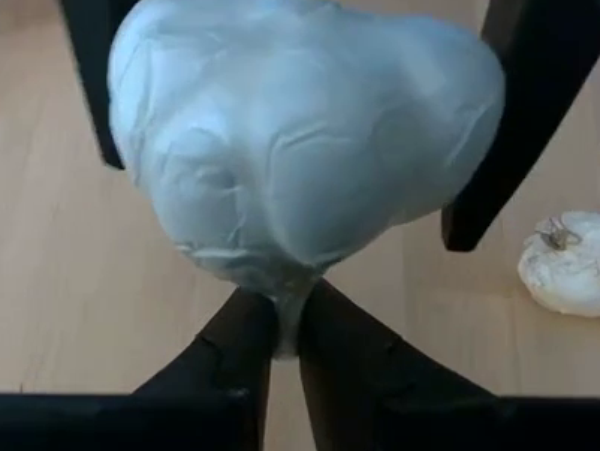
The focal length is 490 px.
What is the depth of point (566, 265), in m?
0.184
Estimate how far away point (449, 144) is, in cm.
5.8
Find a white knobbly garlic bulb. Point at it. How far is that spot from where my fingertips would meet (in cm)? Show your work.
Where the fingertips would meet: pixel (287, 298), depth ≈ 11.0 cm
White knobbly garlic bulb: pixel (305, 110), depth ≈ 5.4 cm
Ahead = object depth - fingertip depth = 5.4 - 11.0 = -5.6 cm
Right of the fingertips ≈ -0.3 cm
Down from the fingertips ≈ -3.1 cm
Straight-line distance = √(ahead² + right² + down²) = √((-5.6)² + (-0.3)² + (-3.1)²) = 6.4 cm
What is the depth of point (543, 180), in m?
0.232
